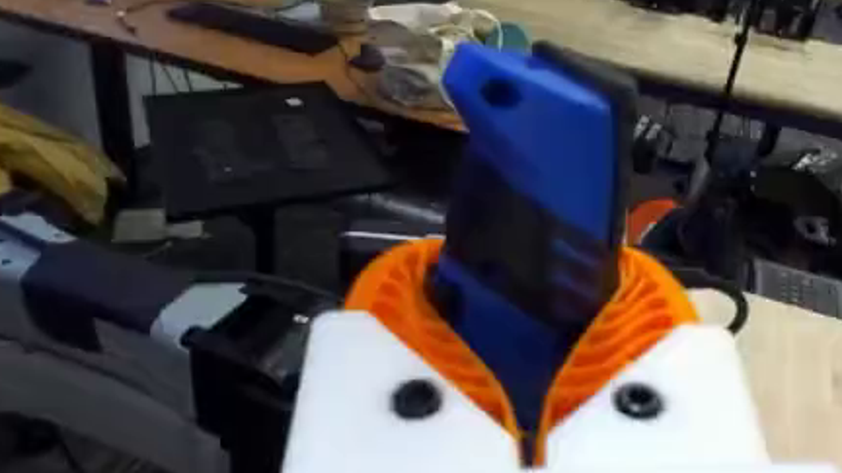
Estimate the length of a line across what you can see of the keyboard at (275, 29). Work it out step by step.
Actual span ≈ 40.3 cm
Edges: (180, 5), (334, 45)
Apparent span = √((334 - 180)² + (45 - 5)²) = 159 px
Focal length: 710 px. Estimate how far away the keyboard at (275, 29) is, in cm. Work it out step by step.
Depth = focal length × actual span / apparent span = 710 × 40.3 / 159 = 180.0 cm
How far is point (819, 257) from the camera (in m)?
2.562
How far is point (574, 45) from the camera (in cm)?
215.7
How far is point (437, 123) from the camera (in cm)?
141.4
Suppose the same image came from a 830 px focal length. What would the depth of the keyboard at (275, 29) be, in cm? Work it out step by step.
Depth = focal length × actual span / apparent span = 830 × 40.3 / 159 = 210.4 cm
